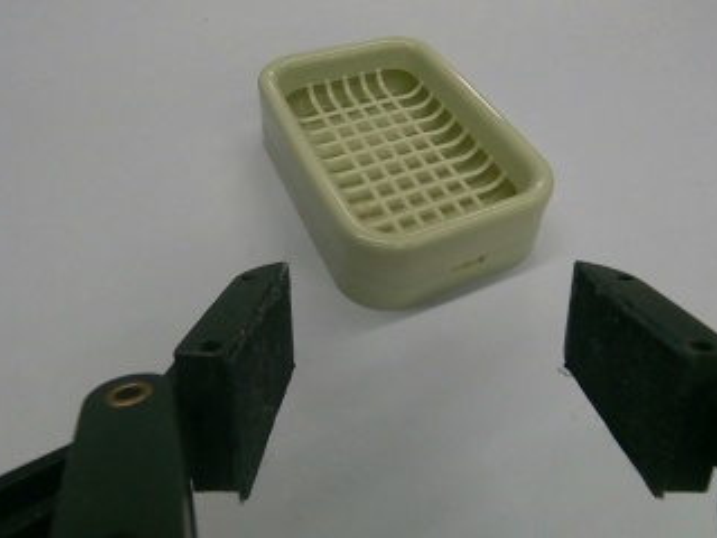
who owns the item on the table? Can't tell from a photo.
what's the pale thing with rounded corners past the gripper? It looks like a soap dish with a grid insert.
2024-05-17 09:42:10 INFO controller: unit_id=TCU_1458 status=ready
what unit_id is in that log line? TCU_1458
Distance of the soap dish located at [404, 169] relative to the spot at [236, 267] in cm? Around 7.7 cm.
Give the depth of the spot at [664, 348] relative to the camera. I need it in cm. Around 7.0 cm.
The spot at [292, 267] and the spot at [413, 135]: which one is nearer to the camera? The spot at [292, 267].
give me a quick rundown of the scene A pale green-beige soap dish with a slatted grid inside sits on a plain white surface. Two dark gripper jaws are open in the foreground, with nothing between them.
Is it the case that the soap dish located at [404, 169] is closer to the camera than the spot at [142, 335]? No.
